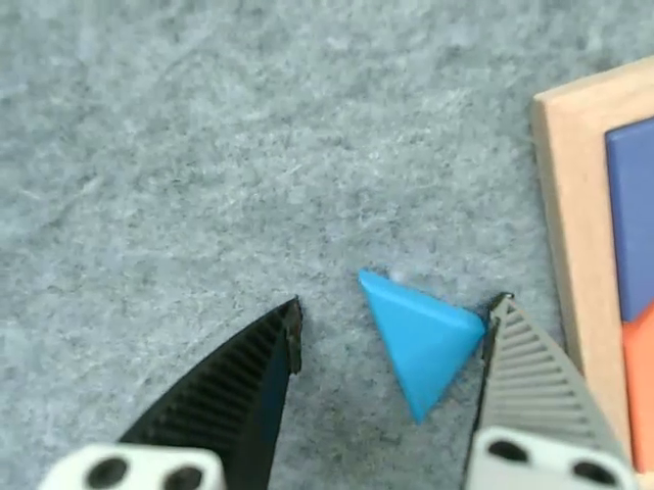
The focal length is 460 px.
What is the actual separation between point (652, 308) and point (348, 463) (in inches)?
3.74

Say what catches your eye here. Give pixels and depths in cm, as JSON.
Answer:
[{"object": "bench", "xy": [205, 153], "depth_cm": 10.5}]

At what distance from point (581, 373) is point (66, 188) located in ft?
0.445

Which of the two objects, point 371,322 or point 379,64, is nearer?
point 379,64

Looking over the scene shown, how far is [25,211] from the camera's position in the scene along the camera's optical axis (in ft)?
0.366

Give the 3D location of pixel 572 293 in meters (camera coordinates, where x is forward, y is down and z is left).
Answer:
(0.108, 0.011, -0.057)

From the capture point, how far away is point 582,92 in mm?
90

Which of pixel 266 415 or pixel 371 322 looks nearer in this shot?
pixel 266 415

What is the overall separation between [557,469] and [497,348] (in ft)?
0.104

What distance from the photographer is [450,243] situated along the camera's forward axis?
11.3cm

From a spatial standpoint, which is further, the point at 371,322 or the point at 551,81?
the point at 371,322

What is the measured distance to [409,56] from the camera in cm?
9.6

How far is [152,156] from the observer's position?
0.106 meters

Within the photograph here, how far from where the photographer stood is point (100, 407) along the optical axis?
0.449 feet

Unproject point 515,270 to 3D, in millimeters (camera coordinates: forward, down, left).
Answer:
(116, 6, -47)

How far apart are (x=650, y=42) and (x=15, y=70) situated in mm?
133

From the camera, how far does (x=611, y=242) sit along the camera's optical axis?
0.335ft

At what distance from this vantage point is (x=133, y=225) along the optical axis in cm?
11.3
